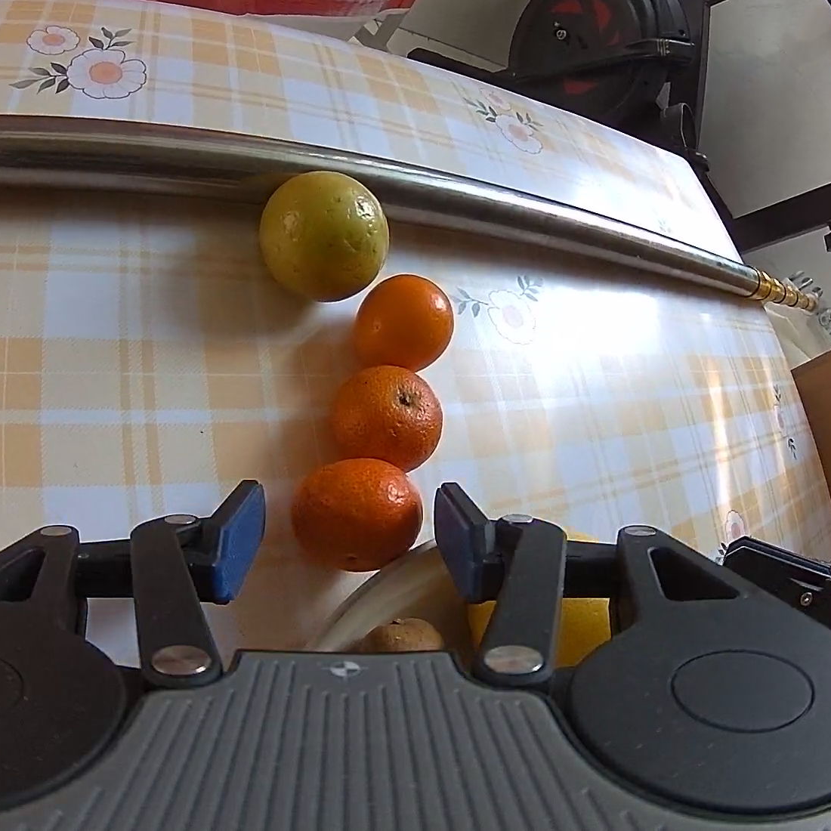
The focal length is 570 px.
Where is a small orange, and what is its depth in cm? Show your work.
Position in the image: (405, 317)
Edge pixels: (356, 316), (453, 327)
Size in pixels = √((453 - 356)² + (327 - 316)²) = 98 px
Actual size ≈ 3.6 cm
Depth = focal length · actual size / size in pixels = 570 · 3.6 / 98 = 20.9 cm
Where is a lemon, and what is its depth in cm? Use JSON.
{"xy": [325, 236], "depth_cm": 18.5}
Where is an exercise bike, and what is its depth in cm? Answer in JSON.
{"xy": [611, 44], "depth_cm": 95.3}
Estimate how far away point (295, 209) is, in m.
0.184
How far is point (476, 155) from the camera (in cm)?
31.5
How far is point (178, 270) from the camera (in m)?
0.197
